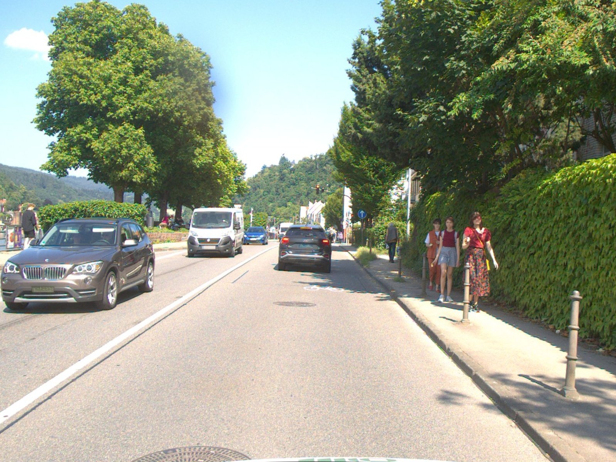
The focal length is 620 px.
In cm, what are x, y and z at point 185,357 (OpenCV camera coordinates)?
(-138, 135, 699)

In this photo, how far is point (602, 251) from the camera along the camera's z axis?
806 cm

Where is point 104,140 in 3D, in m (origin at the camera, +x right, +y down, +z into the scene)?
(-14.10, -5.98, 43.20)

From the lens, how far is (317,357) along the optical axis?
7.14 m

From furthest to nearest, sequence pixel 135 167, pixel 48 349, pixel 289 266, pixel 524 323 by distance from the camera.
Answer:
pixel 135 167 → pixel 289 266 → pixel 524 323 → pixel 48 349

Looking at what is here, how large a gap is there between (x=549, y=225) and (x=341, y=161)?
110 feet

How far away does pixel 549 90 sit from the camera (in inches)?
379

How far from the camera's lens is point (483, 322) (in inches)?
370

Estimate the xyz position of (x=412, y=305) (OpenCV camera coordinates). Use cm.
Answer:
(193, 132, 1146)

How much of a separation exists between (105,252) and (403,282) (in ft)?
26.9

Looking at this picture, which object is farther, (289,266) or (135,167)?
(135,167)

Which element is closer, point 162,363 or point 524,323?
point 162,363

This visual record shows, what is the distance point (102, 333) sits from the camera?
8.17m

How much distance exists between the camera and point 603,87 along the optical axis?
31.2ft

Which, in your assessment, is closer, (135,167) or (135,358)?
(135,358)

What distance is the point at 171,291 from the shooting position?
526 inches

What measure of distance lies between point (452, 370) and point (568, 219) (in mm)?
3581

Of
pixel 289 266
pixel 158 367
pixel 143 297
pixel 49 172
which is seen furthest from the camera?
pixel 49 172

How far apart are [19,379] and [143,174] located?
39.2m

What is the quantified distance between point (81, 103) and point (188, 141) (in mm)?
8838

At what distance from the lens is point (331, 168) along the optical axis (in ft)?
173

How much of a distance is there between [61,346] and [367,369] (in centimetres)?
364

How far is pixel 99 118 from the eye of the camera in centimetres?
4316
